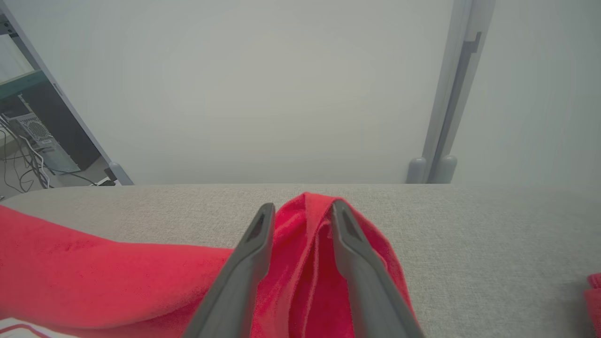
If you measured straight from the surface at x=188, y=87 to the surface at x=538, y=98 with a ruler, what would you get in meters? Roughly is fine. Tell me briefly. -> Estimated: 0.75 m.
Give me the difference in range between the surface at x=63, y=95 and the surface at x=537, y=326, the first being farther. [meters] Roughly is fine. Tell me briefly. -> Approximately 0.46 m.
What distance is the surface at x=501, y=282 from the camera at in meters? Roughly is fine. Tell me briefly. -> Depth: 0.19 m.
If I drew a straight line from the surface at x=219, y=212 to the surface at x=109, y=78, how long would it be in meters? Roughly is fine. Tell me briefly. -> Close to 0.55 m.
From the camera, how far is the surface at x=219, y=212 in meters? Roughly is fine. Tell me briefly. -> Roughly 0.31 m.
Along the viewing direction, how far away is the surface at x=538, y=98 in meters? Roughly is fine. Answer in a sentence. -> I'd say 0.44 m.
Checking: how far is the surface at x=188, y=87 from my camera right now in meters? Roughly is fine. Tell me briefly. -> Looks like 0.55 m.
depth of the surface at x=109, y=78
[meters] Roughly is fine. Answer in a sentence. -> It's roughly 0.57 m from the lens.
